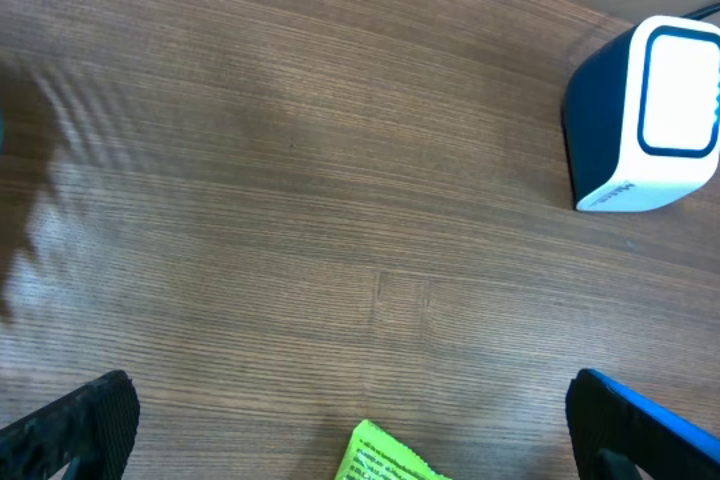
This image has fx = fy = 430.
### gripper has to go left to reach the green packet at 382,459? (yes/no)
No

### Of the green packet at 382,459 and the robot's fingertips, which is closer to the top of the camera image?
The robot's fingertips

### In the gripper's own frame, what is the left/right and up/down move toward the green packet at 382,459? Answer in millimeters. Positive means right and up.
[16, -149]

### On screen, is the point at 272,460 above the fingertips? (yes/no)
No

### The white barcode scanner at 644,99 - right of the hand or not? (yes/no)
Yes

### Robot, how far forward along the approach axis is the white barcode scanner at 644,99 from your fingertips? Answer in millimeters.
232

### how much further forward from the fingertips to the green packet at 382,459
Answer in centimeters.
9.6

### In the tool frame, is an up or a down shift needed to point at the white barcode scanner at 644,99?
up

